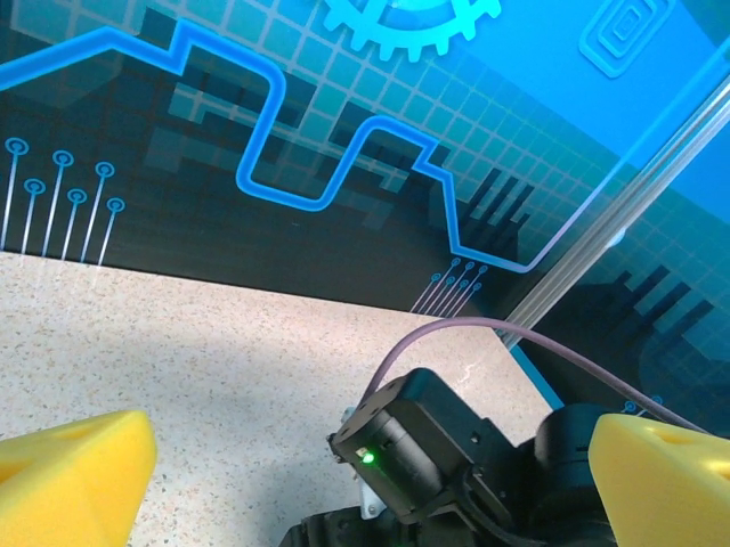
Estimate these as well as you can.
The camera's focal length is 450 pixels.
Of the patterned back wall at pixel (285, 136) and the spot at pixel (416, 210), the one farther from the camera is the spot at pixel (416, 210).
Of the spot at pixel (267, 524) and the spot at pixel (210, 206), the one farther from the camera is the spot at pixel (210, 206).
Measured in 3D, the distance from the spot at pixel (316, 340) to the spot at pixel (165, 214) is 253 mm.
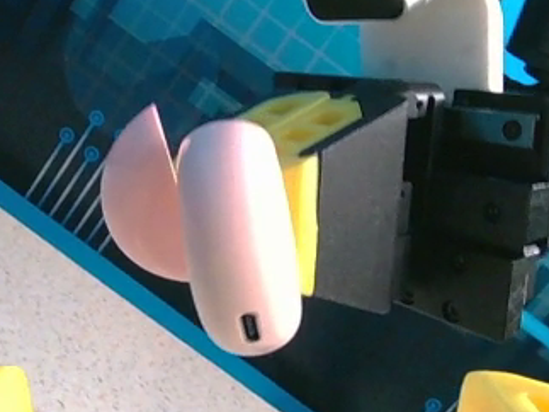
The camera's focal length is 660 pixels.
Of the spot at pixel (208, 58) and the case at pixel (238, 247), the one farther from the camera is the spot at pixel (208, 58).
Of the spot at pixel (111, 57) and the spot at pixel (469, 96), the one farther from the camera is the spot at pixel (111, 57).
Measured in 3D, the distance from the case at pixel (238, 247) to the spot at pixel (437, 261) is 95 mm.
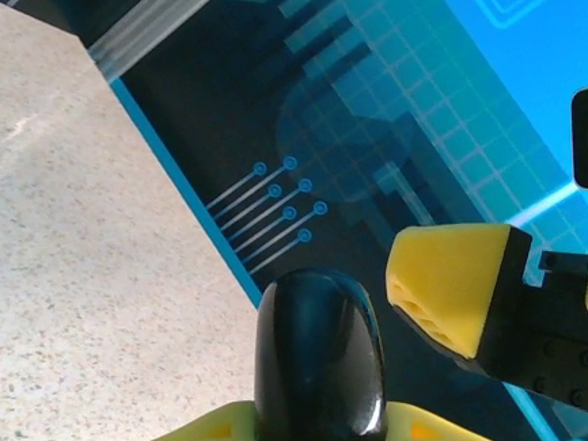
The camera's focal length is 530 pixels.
Of the black case at pixel (321, 421) and the spot at pixel (520, 426), the one farther from the camera is the spot at pixel (520, 426).
Of the spot at pixel (12, 391) and the spot at pixel (239, 140), the one farther from the camera is the spot at pixel (239, 140).
Measured in 3D, the distance from the black case at pixel (321, 421) to the spot at pixel (95, 42) is 773 mm.
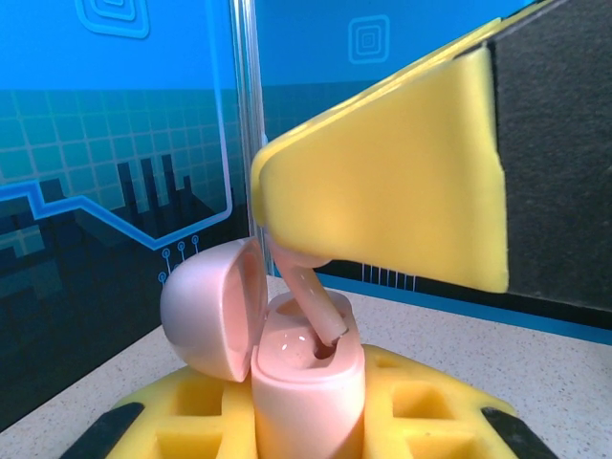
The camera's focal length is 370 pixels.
Of the spot at pixel (492, 278) and the spot at pixel (67, 116), the one farther from the camera is the spot at pixel (67, 116).
Of the pale pink earbud at pixel (314, 304) and the spot at pixel (409, 21), the one farther from the camera is the spot at pixel (409, 21).
Measured in 3D, the distance from the spot at pixel (229, 155) to the pale pink charging case at pixel (308, 387) is 758 mm.
